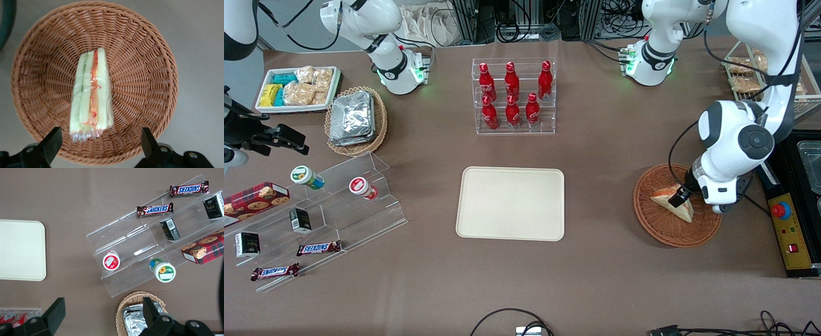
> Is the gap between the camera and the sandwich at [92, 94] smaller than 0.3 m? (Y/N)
Y
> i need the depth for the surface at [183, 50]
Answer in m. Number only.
0.280
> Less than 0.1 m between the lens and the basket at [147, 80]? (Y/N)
N
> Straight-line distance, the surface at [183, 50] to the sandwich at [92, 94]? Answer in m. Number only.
0.215
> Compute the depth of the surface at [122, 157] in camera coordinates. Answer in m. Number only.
0.251
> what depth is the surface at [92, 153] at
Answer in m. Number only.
0.265
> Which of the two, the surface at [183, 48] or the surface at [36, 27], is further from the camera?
surface at [183, 48]
